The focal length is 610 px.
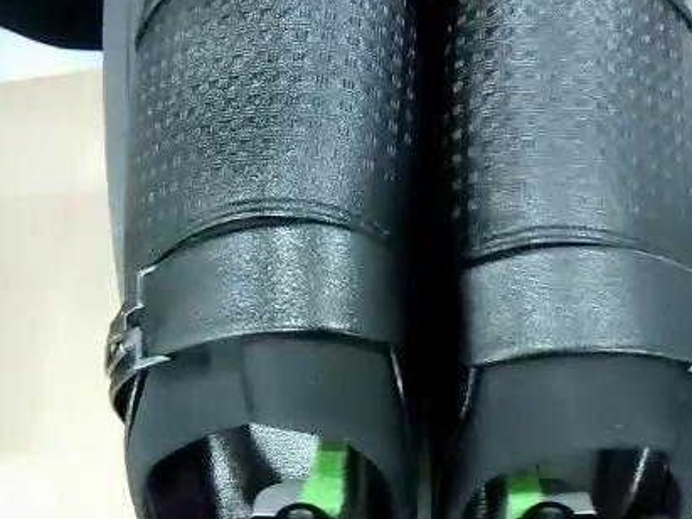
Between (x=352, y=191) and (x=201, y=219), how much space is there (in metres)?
0.030

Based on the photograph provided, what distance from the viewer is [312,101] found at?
0.380 feet

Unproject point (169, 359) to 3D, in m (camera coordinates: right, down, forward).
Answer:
(-0.034, 0.019, 0.112)

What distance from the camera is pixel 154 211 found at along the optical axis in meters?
0.122

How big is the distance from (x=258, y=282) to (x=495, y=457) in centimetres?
5.2

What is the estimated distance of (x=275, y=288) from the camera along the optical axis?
0.107m

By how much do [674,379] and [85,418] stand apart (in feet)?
0.955

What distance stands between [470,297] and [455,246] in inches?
0.46

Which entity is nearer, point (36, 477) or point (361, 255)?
point (361, 255)

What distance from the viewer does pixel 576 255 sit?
4.05 inches

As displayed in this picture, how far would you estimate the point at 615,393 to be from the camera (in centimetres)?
9.6

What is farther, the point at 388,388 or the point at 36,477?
the point at 36,477

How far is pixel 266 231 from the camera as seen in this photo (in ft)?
0.363

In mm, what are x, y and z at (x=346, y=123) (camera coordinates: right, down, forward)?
(0, -26, 117)

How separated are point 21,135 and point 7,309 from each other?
0.318 ft

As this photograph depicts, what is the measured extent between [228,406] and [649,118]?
0.097m

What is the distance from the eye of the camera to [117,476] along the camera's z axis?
29.6cm

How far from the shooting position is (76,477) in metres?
0.299

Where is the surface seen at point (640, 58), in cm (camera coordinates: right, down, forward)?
(5.9, -4.1, 10.8)

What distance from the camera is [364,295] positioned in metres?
0.111

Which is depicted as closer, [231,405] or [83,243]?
[231,405]
